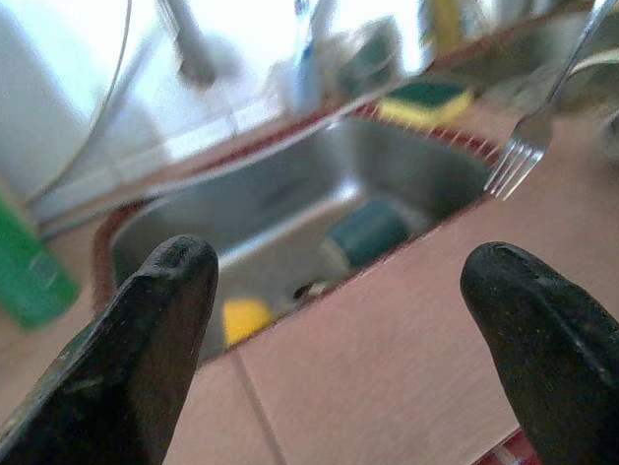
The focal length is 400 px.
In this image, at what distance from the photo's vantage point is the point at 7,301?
13.06 inches

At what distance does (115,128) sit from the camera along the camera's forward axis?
0.542m

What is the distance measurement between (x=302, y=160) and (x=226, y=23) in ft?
0.705

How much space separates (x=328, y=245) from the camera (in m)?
0.510

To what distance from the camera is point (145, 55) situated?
1.704 feet

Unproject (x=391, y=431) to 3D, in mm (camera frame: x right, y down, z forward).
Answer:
(42, 102, 204)

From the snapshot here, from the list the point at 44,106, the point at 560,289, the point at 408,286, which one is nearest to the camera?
the point at 560,289

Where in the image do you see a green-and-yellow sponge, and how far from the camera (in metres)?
[427, 96], 0.481 metres

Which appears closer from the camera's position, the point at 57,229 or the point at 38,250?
the point at 38,250

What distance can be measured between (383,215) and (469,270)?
40.3 centimetres

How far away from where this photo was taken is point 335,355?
0.821ft

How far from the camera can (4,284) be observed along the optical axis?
32.3cm

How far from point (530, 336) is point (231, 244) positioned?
21.63 inches

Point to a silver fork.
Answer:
[513, 161]

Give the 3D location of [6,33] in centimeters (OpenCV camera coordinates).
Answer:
(-34.4, -22.5, 45.2)

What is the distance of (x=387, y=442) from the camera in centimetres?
20.1

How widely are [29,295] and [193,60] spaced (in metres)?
0.317

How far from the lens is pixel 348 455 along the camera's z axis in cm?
20.1

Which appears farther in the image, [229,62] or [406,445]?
[229,62]
